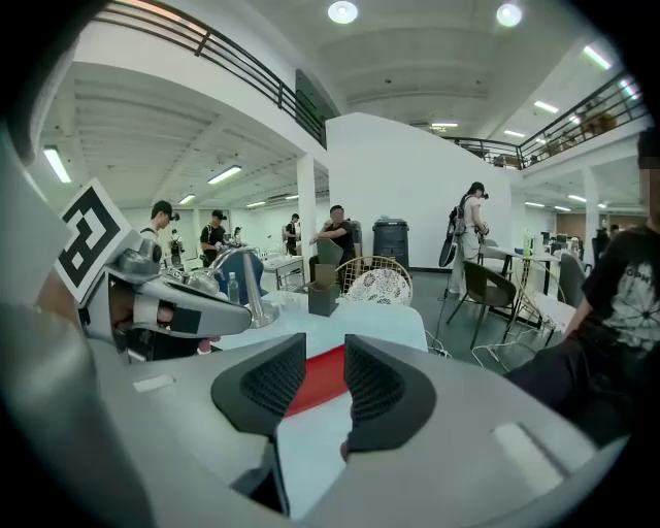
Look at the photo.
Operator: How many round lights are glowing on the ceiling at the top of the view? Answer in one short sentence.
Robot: There are two round ceiling lights.
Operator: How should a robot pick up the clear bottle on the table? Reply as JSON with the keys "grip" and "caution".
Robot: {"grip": "Close the jaws gently around the sides of the bottle and keep it upright.", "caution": "Don't squeeze hard, as thin plastic may buckle and any liquid inside could spill."}
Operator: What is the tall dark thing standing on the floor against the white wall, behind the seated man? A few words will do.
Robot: A large trash bin.
Operator: how far away is the spot at pixel [212, 205] from the camera in this shot
Answer in m. Digits only.
Robot: 4.67
Operator: How far into the scene is the spot at pixel [450, 301], counting from the camera in m? Digits only.
Robot: 1.65
Operator: How long would a straight line from the spot at pixel [212, 205] to the spot at pixel [331, 385] be in m? Digits only.
Robot: 6.41
Operator: Let me know whether the spot @ [320, 380] is farther from the camera than 0.2 meters. (Y/N)
Robot: Y
